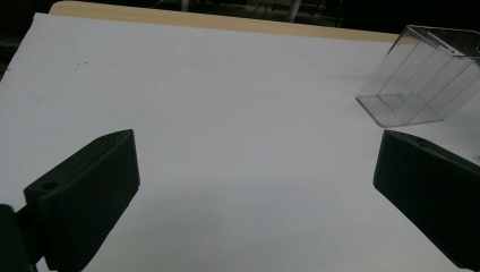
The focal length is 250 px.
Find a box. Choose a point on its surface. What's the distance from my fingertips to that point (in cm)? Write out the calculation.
Where the fingertips would meet: pixel (261, 152), depth ≈ 11.4 cm
Box: pixel (422, 79), depth ≈ 25.3 cm
Forward = object depth - fingertip depth = 25.3 - 11.4 = 13.9 cm
Right of the fingertips ≈ 18.0 cm
Down from the fingertips ≈ -6.6 cm
Straight-line distance = √(forward² + right² + down²) = √(13.9² + 18.0² + (-6.6)²) = 23.7 cm
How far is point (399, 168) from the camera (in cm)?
8.5
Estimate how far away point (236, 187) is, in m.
0.206
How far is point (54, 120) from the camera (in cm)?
21.0
